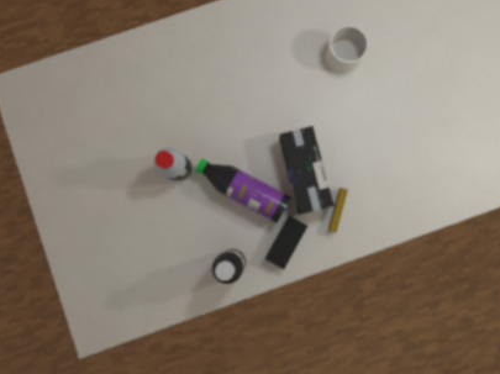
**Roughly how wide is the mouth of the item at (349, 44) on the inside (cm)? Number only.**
7

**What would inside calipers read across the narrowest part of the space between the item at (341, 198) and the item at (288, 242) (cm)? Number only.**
4

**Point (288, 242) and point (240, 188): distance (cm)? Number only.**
14

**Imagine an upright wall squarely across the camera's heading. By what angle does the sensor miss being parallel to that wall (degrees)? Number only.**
84

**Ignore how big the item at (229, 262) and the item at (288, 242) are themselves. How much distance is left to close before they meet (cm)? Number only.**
4

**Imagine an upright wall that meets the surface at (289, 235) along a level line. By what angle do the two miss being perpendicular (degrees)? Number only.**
0

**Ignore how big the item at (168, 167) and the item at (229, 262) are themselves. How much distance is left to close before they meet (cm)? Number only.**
16

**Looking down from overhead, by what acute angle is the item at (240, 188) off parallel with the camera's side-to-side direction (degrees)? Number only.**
28

